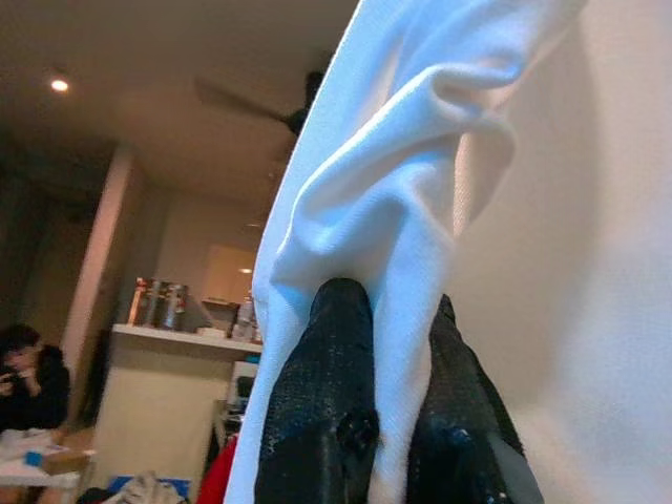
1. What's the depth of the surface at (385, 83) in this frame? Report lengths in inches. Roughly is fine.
About 4 inches.
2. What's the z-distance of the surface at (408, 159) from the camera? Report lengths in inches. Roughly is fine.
About 3 inches.
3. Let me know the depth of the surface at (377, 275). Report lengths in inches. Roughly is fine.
About 3 inches.
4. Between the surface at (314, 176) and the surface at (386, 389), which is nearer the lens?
The surface at (386, 389).
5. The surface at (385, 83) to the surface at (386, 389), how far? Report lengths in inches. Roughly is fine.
About 3 inches.
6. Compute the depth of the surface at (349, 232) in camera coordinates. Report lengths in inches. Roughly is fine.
About 3 inches.
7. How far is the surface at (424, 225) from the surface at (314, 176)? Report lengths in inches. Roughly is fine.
About 1 inch.
